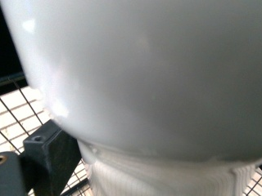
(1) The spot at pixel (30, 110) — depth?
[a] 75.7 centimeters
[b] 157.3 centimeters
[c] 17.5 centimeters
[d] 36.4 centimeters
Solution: [d] 36.4 centimeters
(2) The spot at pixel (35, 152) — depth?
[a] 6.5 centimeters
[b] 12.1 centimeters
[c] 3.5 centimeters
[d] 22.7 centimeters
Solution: [a] 6.5 centimeters
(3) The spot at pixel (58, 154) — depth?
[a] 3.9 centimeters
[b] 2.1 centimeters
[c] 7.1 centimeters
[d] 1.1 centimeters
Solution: [c] 7.1 centimeters
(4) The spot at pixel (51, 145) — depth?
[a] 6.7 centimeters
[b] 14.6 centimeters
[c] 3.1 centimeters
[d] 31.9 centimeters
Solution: [a] 6.7 centimeters
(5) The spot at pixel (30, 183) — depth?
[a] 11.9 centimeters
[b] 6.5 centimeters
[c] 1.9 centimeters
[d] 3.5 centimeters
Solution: [b] 6.5 centimeters
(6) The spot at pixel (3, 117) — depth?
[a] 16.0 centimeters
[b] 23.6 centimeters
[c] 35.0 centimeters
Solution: [c] 35.0 centimeters
